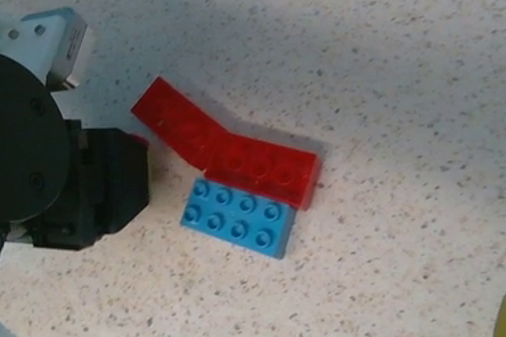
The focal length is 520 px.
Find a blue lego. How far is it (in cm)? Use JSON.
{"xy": [255, 222], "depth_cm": 30.3}
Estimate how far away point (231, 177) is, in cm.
31.7
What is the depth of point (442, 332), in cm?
26.7
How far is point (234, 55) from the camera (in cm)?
36.8
